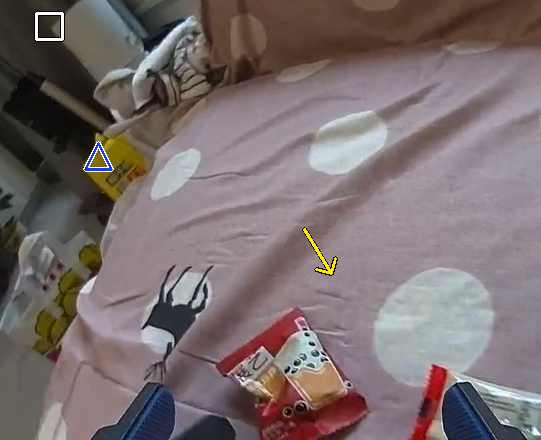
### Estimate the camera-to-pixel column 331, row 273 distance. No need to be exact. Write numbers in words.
Ten inches.

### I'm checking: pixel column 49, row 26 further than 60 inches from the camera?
Nope.

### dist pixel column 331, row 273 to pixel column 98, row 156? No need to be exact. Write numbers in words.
Twenty-eight inches.

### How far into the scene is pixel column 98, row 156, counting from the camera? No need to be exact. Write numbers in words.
Thirty-two inches.

